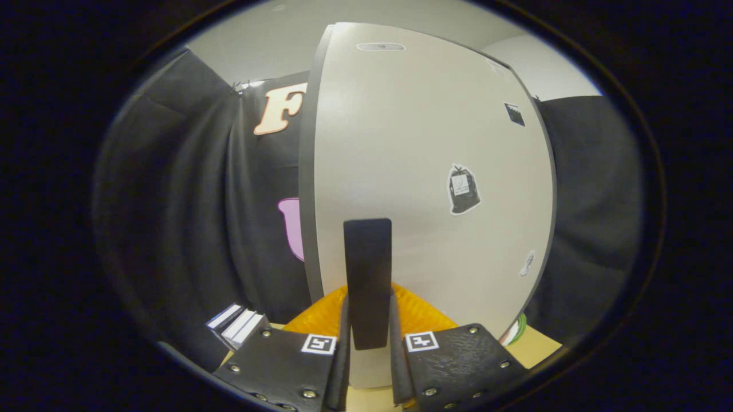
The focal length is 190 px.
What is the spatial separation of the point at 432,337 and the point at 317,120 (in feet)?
0.627

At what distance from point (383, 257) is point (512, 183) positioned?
17.3 centimetres

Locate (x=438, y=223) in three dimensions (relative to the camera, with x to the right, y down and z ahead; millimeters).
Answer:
(60, 10, 159)

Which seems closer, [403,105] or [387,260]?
[387,260]

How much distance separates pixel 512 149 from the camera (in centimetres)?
16.1

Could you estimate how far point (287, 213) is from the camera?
1.974ft

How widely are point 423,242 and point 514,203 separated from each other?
12.5cm

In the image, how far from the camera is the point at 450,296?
0.559 feet

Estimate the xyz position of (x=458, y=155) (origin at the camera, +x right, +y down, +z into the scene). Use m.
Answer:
(0.081, -0.061, 0.154)

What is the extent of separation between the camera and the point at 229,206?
0.597 meters

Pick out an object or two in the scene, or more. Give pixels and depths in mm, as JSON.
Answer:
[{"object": "shoe cabinet door", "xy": [424, 171], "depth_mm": 152}, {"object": "bag-shaped sticker", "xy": [462, 189], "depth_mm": 157}]

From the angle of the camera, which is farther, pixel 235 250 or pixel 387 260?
pixel 235 250

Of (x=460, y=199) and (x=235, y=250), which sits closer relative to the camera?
(x=460, y=199)

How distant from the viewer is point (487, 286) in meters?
0.177

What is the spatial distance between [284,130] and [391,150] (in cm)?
64.8

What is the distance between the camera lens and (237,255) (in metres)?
0.601

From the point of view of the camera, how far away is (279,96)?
0.592 meters

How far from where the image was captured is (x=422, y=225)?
6.21 inches
